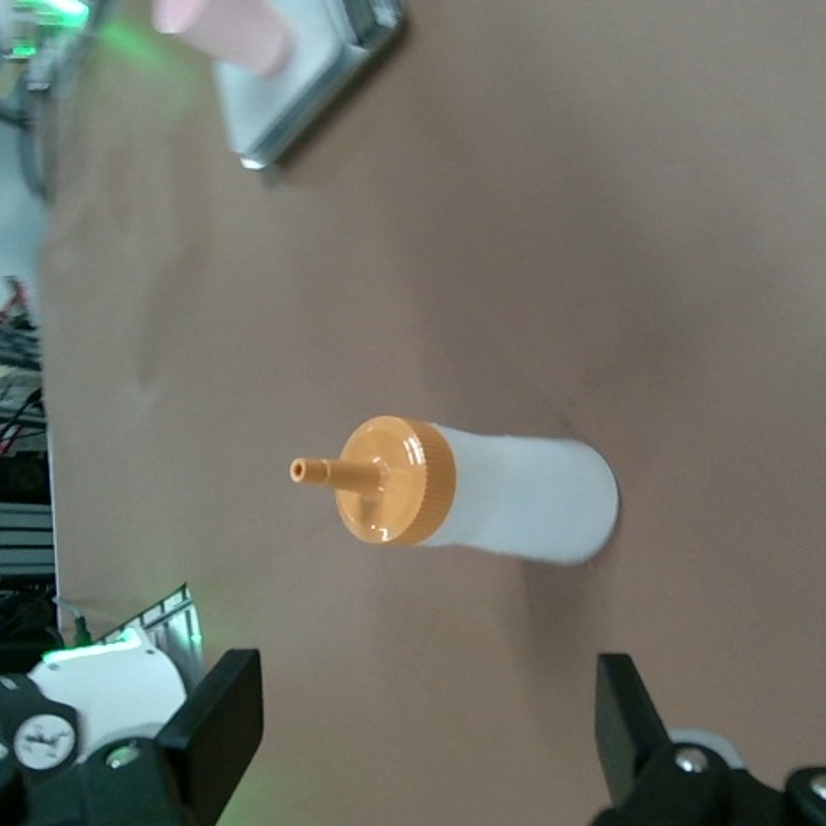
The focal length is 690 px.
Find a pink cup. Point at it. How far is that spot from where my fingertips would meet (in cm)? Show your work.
Where the fingertips would meet: at (433, 676), depth ≈ 16.4 cm
Pink cup: at (244, 34), depth ≈ 55.8 cm
Forward = object depth - fingertip depth = 55.8 - 16.4 = 39.4 cm
Right of the fingertips ≈ -18.1 cm
Down from the fingertips ≈ -38.3 cm
Total distance = sqrt(forward^2 + right^2 + down^2) = sqrt(39.4^2 + (-18.1)^2 + (-38.3)^2) = 57.9 cm
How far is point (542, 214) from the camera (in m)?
0.45
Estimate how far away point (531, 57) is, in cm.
47.3
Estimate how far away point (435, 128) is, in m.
0.52
